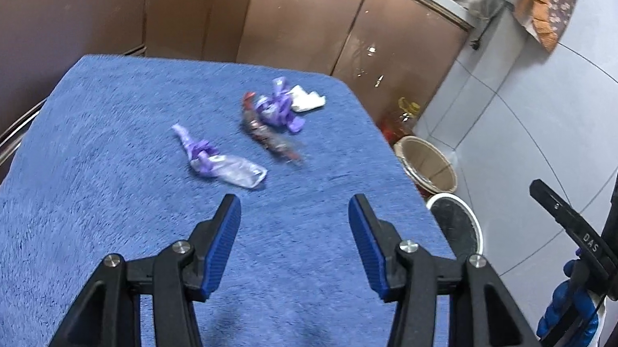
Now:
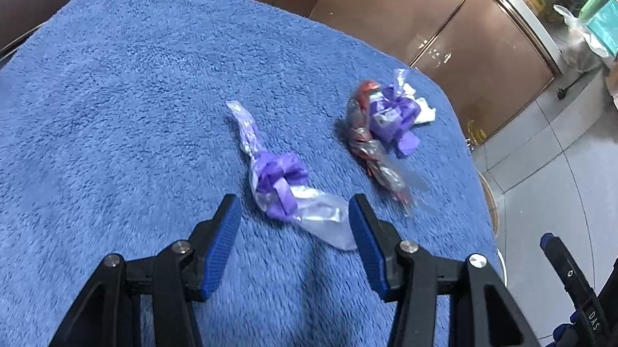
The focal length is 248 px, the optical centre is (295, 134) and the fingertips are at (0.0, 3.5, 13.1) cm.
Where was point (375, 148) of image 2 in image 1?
[263, 130]
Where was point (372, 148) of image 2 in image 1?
[261, 130]
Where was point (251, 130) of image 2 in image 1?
[187, 136]
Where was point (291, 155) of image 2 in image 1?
[206, 140]
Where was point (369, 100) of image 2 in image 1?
[255, 103]
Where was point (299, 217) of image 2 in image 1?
[216, 171]
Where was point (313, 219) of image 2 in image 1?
[225, 171]
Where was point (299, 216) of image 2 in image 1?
[216, 171]
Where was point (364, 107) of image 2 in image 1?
[249, 108]
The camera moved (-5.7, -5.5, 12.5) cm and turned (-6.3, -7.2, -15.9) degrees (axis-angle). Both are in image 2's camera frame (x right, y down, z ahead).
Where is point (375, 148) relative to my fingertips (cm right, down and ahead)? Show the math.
In image 1: (263, 130)
Lens distortion: small
Corrected for the turn = (263, 130) rotated by (6.3, 7.2, 15.9) degrees = (300, 99)
Shift in x = 300 - 375 = -75 px
Pixels from centre = 300 - 295 = 5 px
Depth = (focal length * move right - pixels from centre * move ahead) / shift = (248 * (-5.7) - 5 * 12.5) / (-75) = (-1413.6 - 62.5) / (-75) = -1476.1 / (-75) = 19.7 cm
Right of the camera ≈ 6.5 cm
Down from the camera ≈ 1.2 cm
From the fingertips = (right, down, depth) - fingertips = (6.5, 1.2, 19.7) - (0.0, 3.5, 13.1) = (6.5, -2.3, 6.6) cm
Between the fingers? no
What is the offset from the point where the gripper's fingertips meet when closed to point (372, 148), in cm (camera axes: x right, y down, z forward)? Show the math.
In image 1: (261, 130)
Lens distortion: small
Corrected for the turn = (261, 130) rotated by (6.3, 7.2, 15.9) degrees = (298, 98)
Shift in x = 298 - 372 = -74 px
Pixels from centre = 298 - 295 = 3 px
Depth = (focal length * move right - pixels from centre * move ahead) / shift = (248 * (-5.7) - 3 * 12.5) / (-74) = (-1413.6 - 37.5) / (-74) = -1451.1 / (-74) = 19.6 cm
Right of the camera = (x - centre x) * depth / focal length = (372 - 295) * 19.6 / 248 = 6.1 cm
Down from the camera = (y - centre y) * depth / focal length = (148 - 134) * 19.6 / 248 = 1.1 cm
From the fingertips = (right, down, depth) - fingertips = (6.1, 1.1, 19.6) - (0.0, 3.5, 13.1) = (6.1, -2.4, 6.5) cm
Between the fingers? no
